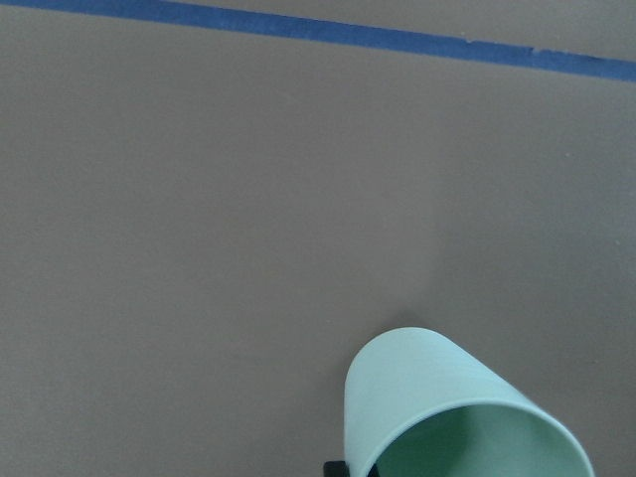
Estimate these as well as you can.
sensor-to-point at (426, 291) distance (cm): 22.2
viewer distance to the point at (399, 400) (cm): 15.3
the point at (311, 348) depth from viewpoint (cm): 22.0
depth of the point at (173, 68) (cm): 20.8
range to the point at (141, 317) (cm): 21.3
the point at (141, 317) distance from the point at (173, 68) (cm): 11.5
